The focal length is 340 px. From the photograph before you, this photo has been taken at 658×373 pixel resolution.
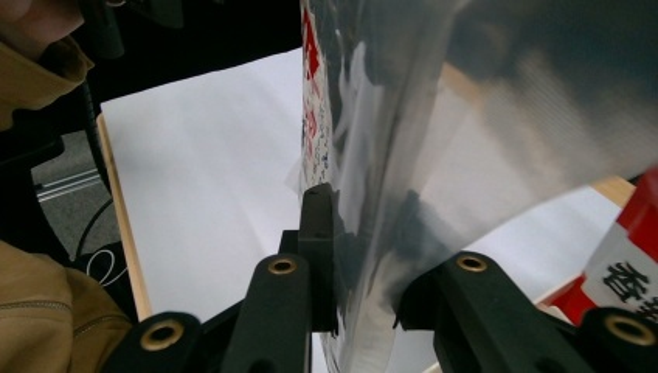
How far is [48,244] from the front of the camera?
1.735 ft

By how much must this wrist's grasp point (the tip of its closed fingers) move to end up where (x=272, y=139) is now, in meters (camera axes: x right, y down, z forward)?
(-0.087, -0.072, 0.357)

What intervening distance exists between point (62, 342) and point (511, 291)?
35.6 centimetres

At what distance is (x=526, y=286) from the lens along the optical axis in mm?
333

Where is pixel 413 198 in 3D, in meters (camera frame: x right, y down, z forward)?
(0.016, 0.002, 0.064)

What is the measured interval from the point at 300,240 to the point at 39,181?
166.4cm

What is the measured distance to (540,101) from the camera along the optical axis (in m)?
0.056

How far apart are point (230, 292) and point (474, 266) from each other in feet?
0.979

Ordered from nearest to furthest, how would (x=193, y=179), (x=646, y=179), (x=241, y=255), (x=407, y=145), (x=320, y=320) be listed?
(x=407, y=145) → (x=320, y=320) → (x=646, y=179) → (x=241, y=255) → (x=193, y=179)

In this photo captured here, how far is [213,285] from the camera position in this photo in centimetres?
33.4

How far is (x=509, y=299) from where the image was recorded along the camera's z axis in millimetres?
61

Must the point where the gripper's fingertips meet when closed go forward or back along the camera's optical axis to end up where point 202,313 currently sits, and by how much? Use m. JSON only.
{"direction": "forward", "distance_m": 0.204}

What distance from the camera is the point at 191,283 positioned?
336 millimetres

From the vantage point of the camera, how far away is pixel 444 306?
0.071 metres

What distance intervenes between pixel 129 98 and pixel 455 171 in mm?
591

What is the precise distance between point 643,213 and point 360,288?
0.245 m

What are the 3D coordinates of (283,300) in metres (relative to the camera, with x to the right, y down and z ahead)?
(-0.008, 0.021, 0.061)

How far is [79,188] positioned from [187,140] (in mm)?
1117

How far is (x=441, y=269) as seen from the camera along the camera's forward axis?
74mm

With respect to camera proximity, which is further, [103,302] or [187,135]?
[187,135]

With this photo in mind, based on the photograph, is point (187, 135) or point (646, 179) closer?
point (646, 179)

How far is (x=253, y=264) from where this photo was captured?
1.142ft

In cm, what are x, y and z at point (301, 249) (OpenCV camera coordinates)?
(-0.6, 1.5, 7.9)

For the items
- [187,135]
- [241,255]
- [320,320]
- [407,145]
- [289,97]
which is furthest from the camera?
[289,97]

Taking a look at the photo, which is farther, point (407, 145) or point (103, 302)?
point (103, 302)

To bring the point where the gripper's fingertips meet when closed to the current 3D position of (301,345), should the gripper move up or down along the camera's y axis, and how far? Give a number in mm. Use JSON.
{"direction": "down", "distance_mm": 18}

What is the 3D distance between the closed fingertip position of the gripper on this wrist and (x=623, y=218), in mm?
232
